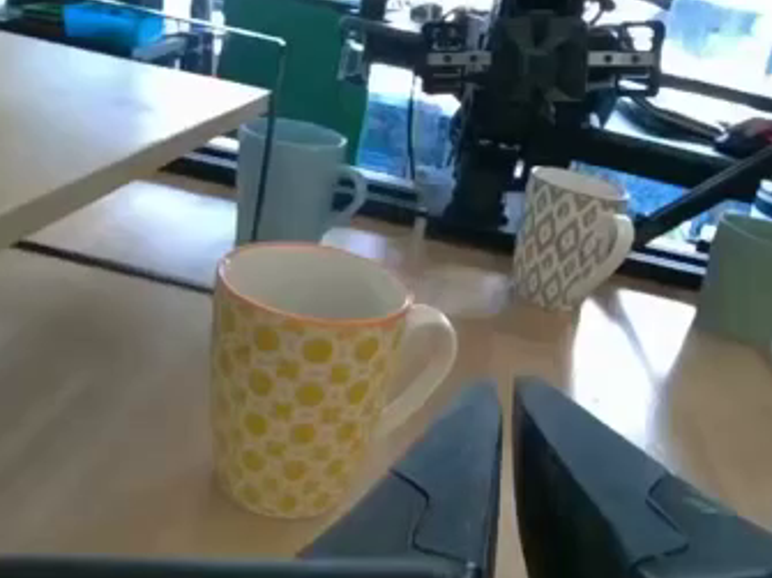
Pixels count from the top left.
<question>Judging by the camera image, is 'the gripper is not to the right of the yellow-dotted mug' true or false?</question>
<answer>false</answer>
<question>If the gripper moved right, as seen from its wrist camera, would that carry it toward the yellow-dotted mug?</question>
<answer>no</answer>
